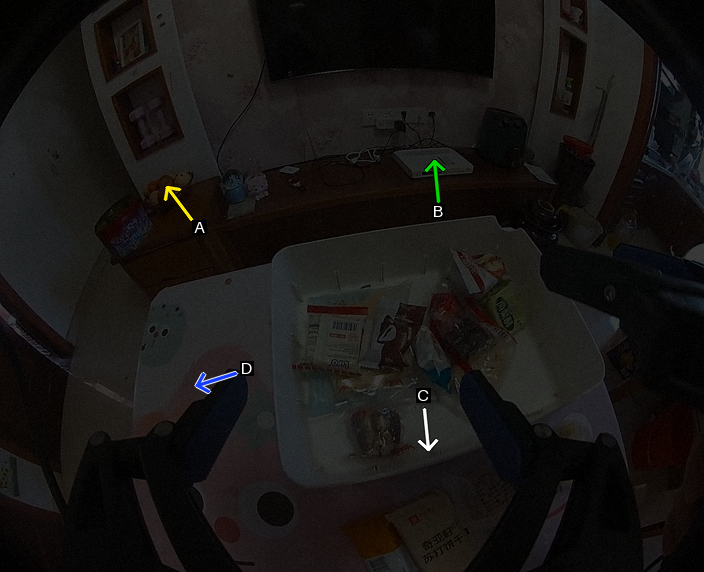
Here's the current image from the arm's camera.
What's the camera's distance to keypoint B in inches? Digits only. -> 42.9
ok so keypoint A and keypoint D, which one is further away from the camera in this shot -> keypoint A
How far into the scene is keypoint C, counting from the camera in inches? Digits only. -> 9.3
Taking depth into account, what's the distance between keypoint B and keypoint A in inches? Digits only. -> 46.1
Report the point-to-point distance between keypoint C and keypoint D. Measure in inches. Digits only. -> 11.3
